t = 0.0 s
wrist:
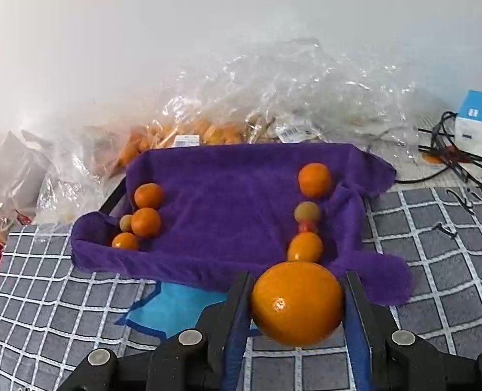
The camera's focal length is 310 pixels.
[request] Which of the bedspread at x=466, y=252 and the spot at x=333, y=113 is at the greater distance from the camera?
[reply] spot at x=333, y=113
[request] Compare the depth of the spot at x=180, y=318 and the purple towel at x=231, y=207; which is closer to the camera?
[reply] spot at x=180, y=318
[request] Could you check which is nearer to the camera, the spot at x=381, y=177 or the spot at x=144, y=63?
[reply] spot at x=381, y=177
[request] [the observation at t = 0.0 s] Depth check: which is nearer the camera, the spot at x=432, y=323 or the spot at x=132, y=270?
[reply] spot at x=432, y=323
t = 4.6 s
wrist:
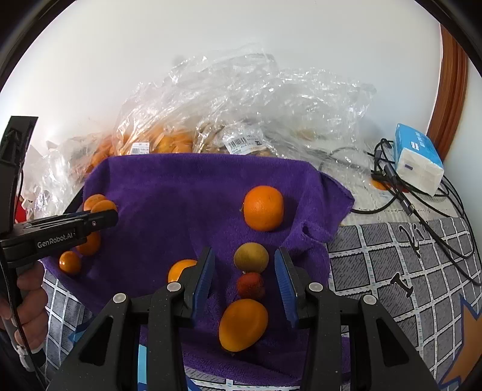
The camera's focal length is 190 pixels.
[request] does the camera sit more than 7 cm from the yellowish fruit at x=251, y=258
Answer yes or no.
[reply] Yes
